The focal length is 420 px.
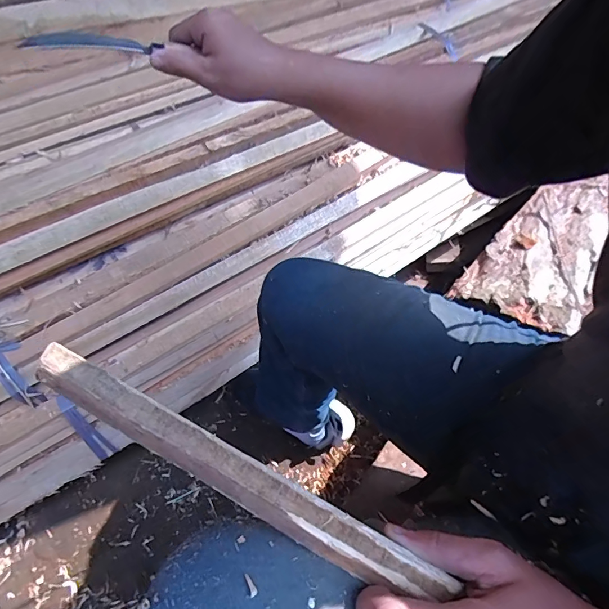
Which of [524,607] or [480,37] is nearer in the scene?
[524,607]

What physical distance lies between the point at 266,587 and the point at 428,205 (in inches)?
32.25

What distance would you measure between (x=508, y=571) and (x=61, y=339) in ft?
2.10

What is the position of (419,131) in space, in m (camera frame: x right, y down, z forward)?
(0.108, -0.163, 0.429)

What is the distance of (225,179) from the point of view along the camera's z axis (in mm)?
727

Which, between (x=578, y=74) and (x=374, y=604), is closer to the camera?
(x=374, y=604)

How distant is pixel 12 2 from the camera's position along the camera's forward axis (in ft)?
2.75

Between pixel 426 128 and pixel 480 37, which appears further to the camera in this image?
pixel 480 37

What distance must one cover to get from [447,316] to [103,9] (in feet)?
3.07

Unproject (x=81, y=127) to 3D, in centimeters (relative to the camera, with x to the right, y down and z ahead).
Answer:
(-42.3, -33.0, 78.5)

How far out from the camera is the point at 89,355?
0.64m

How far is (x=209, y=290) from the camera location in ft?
2.35

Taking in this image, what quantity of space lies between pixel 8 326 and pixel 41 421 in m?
0.16

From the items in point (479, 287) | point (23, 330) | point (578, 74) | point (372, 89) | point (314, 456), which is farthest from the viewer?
point (314, 456)

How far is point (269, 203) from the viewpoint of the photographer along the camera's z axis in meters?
0.77

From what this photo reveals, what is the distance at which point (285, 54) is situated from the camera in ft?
1.29

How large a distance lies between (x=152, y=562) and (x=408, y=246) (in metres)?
0.82

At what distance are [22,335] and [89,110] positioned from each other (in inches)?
17.66

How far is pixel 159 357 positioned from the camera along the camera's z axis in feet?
2.27

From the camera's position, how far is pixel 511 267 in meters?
0.73

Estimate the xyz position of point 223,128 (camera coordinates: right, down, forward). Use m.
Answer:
(-0.143, -0.301, 0.743)

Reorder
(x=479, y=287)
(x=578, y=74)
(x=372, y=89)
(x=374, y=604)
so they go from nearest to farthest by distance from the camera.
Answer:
(x=374, y=604)
(x=578, y=74)
(x=372, y=89)
(x=479, y=287)

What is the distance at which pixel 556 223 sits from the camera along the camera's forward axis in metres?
0.80
